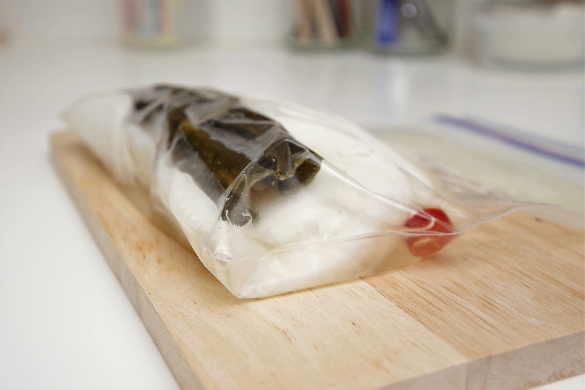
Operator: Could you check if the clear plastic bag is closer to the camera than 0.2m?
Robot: nope
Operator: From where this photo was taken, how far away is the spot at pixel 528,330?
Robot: The camera is 0.302m from the spot at pixel 528,330.
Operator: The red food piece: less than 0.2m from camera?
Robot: nope
